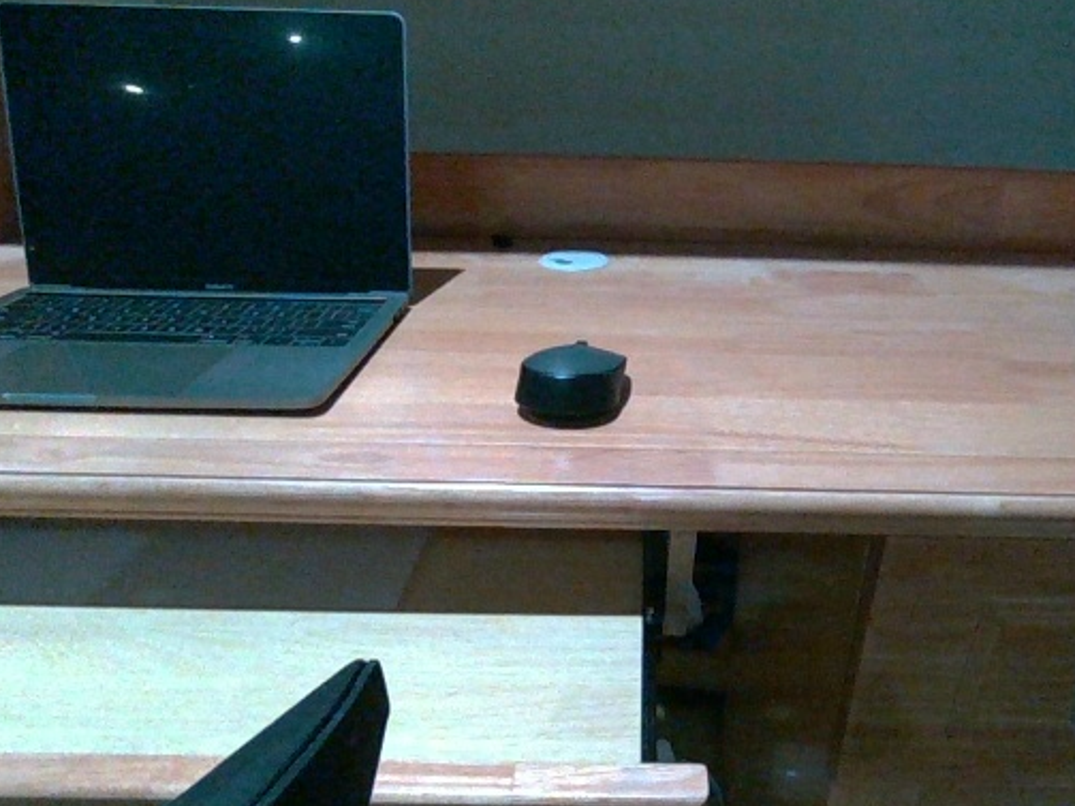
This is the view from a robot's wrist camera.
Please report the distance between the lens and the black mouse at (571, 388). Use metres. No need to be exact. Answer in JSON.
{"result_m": 0.46}

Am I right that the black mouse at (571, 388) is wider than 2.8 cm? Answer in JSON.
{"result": true}

